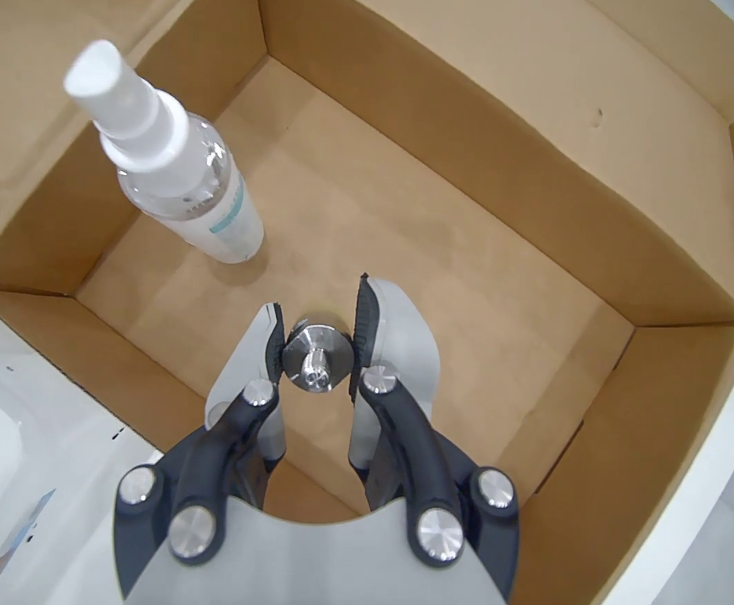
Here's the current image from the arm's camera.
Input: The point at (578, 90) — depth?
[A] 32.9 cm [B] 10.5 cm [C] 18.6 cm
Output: [C]
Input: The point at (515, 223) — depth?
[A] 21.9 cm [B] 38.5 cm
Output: [A]
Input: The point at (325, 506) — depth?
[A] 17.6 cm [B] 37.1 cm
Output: [A]
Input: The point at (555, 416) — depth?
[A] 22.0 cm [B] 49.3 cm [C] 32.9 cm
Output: [A]
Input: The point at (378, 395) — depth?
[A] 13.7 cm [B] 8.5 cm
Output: [B]
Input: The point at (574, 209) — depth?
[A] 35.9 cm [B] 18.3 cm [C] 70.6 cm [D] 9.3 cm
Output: [B]
